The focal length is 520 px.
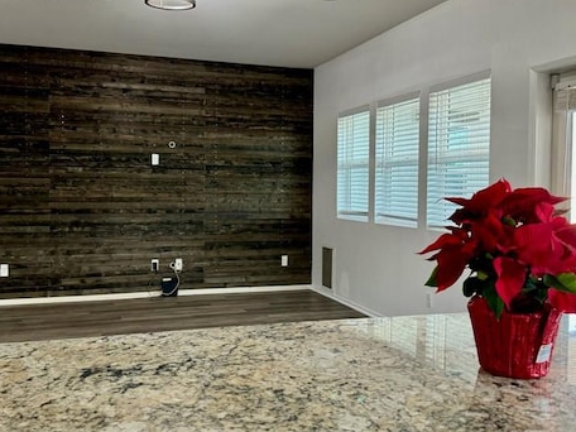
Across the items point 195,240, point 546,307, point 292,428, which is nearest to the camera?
point 292,428

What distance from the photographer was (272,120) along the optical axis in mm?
6661

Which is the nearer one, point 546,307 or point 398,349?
point 546,307

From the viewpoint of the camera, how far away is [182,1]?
150 inches

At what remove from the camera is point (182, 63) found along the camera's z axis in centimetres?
621

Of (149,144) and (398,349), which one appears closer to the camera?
(398,349)

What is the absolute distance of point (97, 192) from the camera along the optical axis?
5.95 m

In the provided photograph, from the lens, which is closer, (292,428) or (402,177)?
(292,428)

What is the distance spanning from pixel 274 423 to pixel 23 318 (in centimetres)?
497

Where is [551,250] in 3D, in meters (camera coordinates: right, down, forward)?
(0.46, 0.06, 0.96)

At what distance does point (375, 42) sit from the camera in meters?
5.29

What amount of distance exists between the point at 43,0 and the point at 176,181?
8.56 ft

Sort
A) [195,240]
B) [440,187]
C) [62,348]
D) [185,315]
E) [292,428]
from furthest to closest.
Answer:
[195,240] > [185,315] > [440,187] > [62,348] > [292,428]

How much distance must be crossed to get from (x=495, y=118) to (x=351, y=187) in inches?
89.7

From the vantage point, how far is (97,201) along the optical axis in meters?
5.95

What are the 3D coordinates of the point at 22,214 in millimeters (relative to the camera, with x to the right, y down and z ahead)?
(-2961, -21, 5686)

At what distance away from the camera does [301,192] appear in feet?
22.5

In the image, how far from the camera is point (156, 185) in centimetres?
618

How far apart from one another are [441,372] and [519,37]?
10.3 feet

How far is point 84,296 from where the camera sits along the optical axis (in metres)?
5.95

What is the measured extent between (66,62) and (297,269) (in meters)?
3.76

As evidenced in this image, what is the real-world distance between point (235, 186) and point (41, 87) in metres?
2.51

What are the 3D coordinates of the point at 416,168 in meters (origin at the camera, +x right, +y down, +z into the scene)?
(1.14, -0.43, 4.76)
